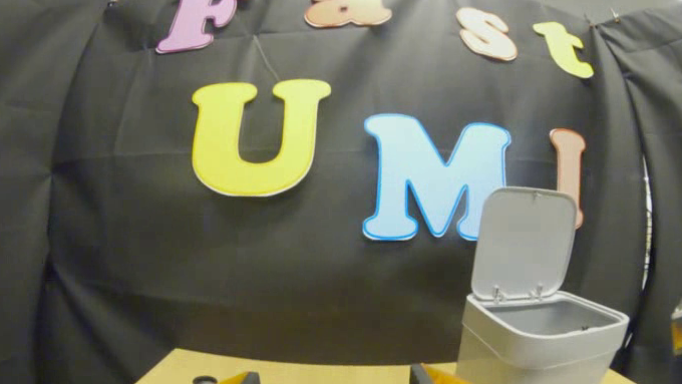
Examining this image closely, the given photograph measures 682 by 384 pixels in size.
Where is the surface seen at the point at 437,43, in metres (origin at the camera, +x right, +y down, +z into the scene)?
(0.289, -0.514, 0.842)

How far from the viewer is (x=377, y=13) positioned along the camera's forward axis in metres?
0.866

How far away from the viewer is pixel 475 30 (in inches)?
34.00

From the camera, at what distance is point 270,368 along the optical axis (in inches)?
26.36

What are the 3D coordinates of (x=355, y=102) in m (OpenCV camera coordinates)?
(0.038, -0.262, 0.796)

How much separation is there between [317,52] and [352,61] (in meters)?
0.101

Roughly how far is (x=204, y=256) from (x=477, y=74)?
0.943 m

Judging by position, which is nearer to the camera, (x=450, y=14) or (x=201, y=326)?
(x=201, y=326)

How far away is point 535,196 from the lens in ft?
1.650

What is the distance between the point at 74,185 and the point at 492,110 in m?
1.244

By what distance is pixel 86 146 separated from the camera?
73.6cm

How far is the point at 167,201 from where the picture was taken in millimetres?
728

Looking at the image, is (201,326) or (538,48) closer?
(201,326)

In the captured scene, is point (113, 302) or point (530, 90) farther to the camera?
point (530, 90)

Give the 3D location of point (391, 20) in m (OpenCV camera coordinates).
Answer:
(0.156, -0.601, 0.845)

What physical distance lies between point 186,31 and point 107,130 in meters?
0.426

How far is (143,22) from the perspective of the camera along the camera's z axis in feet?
2.673

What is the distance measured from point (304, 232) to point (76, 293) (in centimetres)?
74.6

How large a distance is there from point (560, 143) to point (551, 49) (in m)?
0.449

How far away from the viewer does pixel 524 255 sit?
19.68 inches

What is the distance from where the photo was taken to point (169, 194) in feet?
2.397
